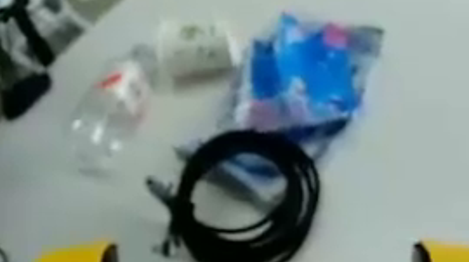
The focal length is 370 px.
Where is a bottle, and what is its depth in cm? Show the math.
Position in the image: (106, 118)
Endpoints: (90, 88), (138, 124)
Span in pixels = √((138 − 90)² + (124 − 88)²) = 60 px
Actual span ≈ 6.6 cm
Distance = focal length × actual span ÷ span in pixels = 370 × 6.6 ÷ 60 = 40.7 cm
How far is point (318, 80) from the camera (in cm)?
32.9
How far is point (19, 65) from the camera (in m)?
1.324
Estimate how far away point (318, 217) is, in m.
0.246
